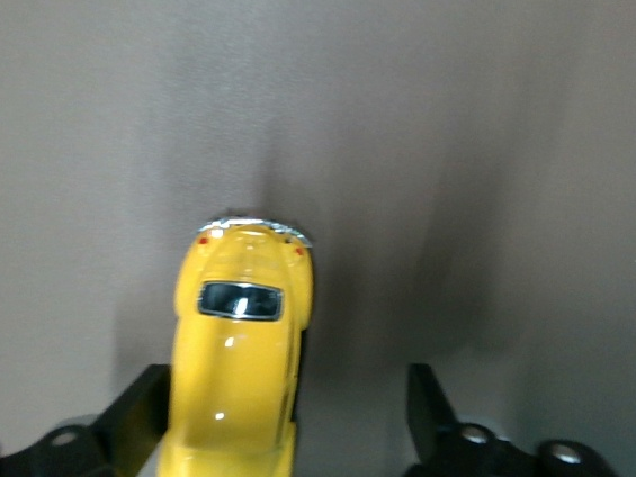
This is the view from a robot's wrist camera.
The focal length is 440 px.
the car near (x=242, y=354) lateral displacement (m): left 0.013
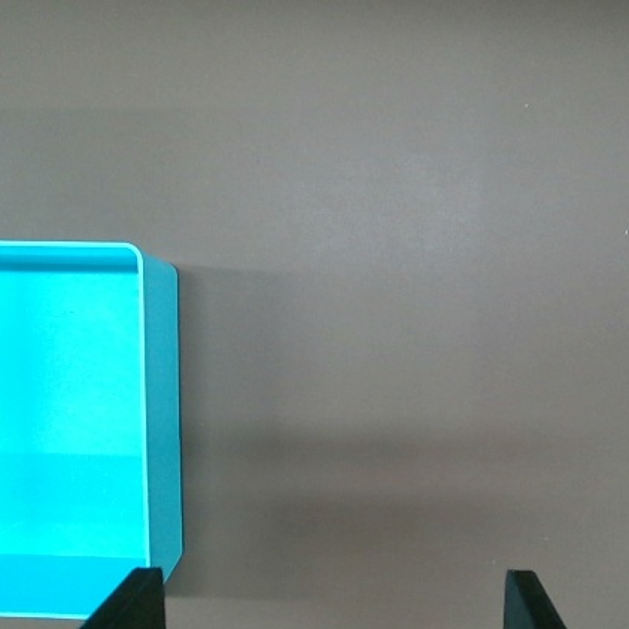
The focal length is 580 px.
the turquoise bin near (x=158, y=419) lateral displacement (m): left 0.180
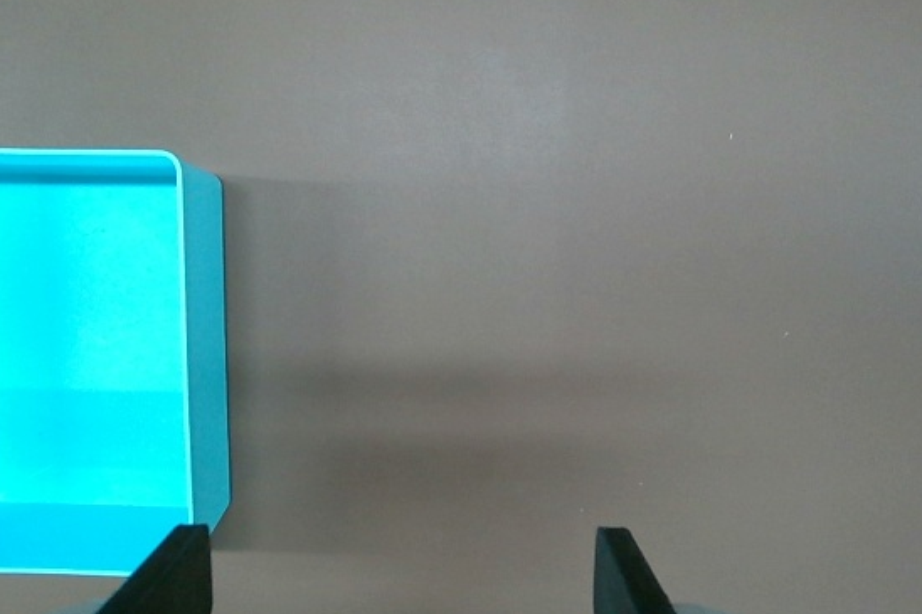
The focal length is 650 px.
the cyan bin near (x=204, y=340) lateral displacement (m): left 0.182
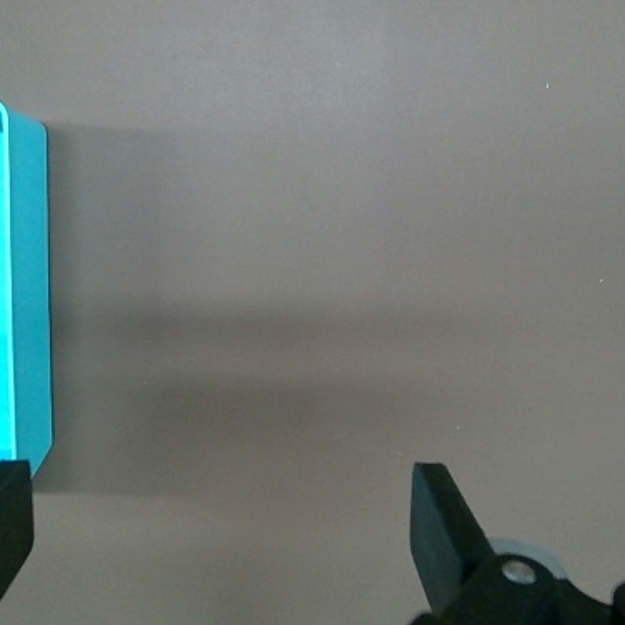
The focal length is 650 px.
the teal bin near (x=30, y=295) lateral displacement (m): left 0.180
